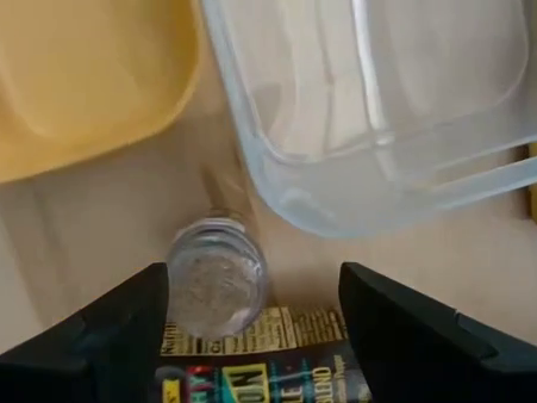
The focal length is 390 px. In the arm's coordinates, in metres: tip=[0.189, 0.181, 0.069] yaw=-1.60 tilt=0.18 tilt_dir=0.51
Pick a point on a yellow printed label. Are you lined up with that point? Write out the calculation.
Yellow printed label: at (258, 382)
Where the gripper would land: (261, 222)
Error right in the picture ≈ 0.000 m
Error up in the picture ≈ -0.053 m
Picture right, in the arm's axes = (cos(yaw), sin(yaw)) = (cos(-1.60), sin(-1.60)) = (-0.029, -1.000)
Picture up, in the arm's axes = (-sin(yaw), cos(yaw)) = (1.000, -0.029)
Move = error right × picture right + error up × picture up = 0.000 × (-0.029, -1.000) + (-0.053) × (1.000, -0.029) = (-0.053, 0.002) m
Target = tip + move = (0.189, 0.181) + (-0.053, 0.002) = (0.136, 0.183) m
Distance to move = √((-0.053)² + 0.002²) = 0.053 m
Lined up (within 0.02 m)? 0.053 ≥ 0.02, so no
